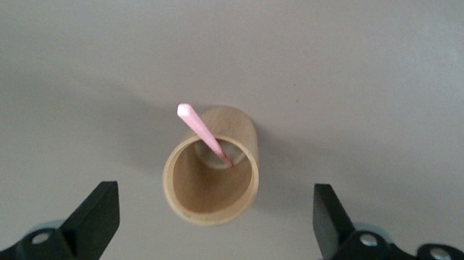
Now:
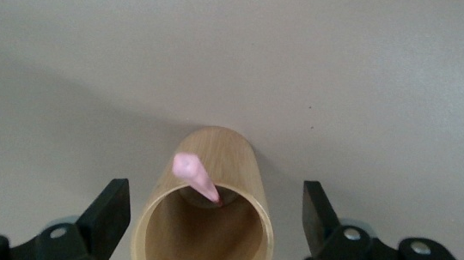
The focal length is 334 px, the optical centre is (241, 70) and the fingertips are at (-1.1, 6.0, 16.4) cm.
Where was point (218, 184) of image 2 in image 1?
[217, 137]
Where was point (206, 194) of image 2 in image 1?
[208, 142]
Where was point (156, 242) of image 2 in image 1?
[181, 181]
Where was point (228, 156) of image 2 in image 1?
[226, 121]
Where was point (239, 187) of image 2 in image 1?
[231, 138]
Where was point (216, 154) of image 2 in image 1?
[218, 121]
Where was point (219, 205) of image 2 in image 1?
[228, 165]
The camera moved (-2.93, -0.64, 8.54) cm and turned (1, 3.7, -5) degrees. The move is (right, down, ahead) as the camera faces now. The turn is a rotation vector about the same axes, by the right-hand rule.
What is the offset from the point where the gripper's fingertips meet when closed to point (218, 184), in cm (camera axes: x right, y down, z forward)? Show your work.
In image 1: (217, 137)
Lens distortion: small
With the camera's turn undone = (217, 137) rotated by (-1, -3.7, 5) degrees = (189, 140)
Parallax in y = 140 - 184 = -44 px
Pixels from centre = 140 - 70 = 70 px
Depth = (focal length * move down - pixels from centre * move ahead) / parallax = (334 * (-0.64) - 70 * 8.54) / (-44) = (-213.76 - 597.8) / (-44) = -811.56 / (-44) = 18.4 cm
Right of the camera = (x - centre x) * depth / focal length = (218 - 241) * 18.4 / 334 = -1.3 cm
Down from the camera = (y - centre y) * depth / focal length = (184 - 70) * 18.4 / 334 = 6.3 cm
From the fingertips = (right, down, depth) - fingertips = (-1.3, 6.3, 18.4) - (-1.1, 6.0, 16.4) = (-0.2, 0.3, 2.0) cm
Between the fingers? no
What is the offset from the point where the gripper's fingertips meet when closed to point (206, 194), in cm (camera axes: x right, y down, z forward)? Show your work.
In image 1: (208, 142)
Lens distortion: small
With the camera's turn undone = (208, 142) rotated by (-1, -3.7, 5) degrees = (179, 145)
Parallax in y = 145 - 194 = -49 px
Pixels from centre = 145 - 70 = 75 px
Depth = (focal length * move down - pixels from centre * move ahead) / parallax = (334 * (-0.64) - 75 * 8.54) / (-49) = (-213.76 - 640.5) / (-49) = -854.26 / (-49) = 17.4 cm
Right of the camera = (x - centre x) * depth / focal length = (206 - 241) * 17.4 / 334 = -1.8 cm
Down from the camera = (y - centre y) * depth / focal length = (194 - 70) * 17.4 / 334 = 6.5 cm
From the fingertips = (right, down, depth) - fingertips = (-1.8, 6.5, 17.4) - (-1.1, 6.0, 16.4) = (-0.7, 0.5, 1.0) cm
Between the fingers? maybe
